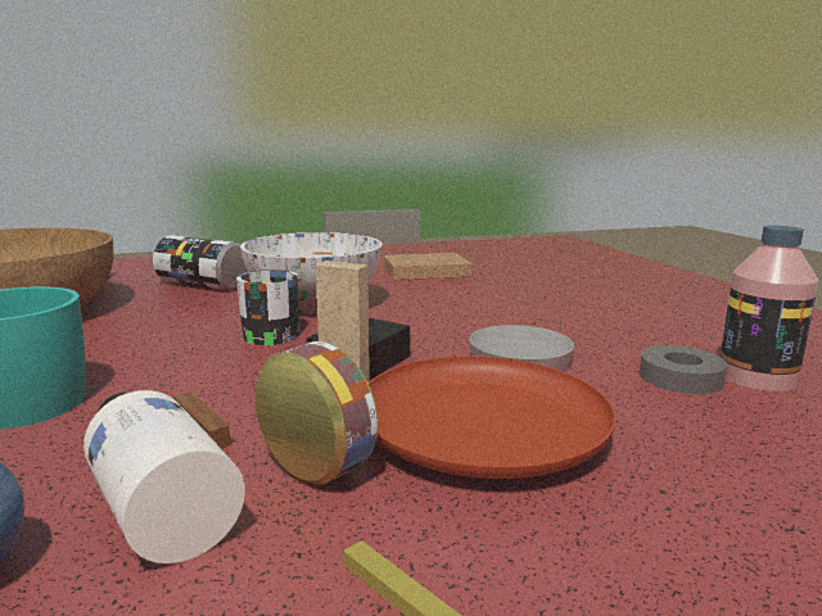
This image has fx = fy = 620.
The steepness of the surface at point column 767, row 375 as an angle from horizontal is 89 deg.
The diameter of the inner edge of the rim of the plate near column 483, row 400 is 18 cm.
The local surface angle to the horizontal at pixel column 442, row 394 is 0 deg.
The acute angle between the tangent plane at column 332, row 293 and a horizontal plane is 90 deg.
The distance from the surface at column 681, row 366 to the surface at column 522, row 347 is 15 cm.
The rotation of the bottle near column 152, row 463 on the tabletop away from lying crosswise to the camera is 52 deg.
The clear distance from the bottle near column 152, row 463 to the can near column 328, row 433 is 4 cm.
